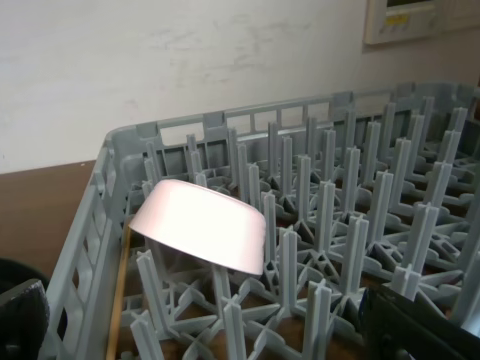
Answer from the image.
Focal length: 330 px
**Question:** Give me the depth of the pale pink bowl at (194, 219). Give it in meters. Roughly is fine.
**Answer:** 0.24 meters

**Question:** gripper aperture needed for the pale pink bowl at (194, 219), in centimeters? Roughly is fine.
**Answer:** 5 centimeters

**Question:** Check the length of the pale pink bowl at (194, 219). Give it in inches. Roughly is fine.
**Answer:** 4 inches

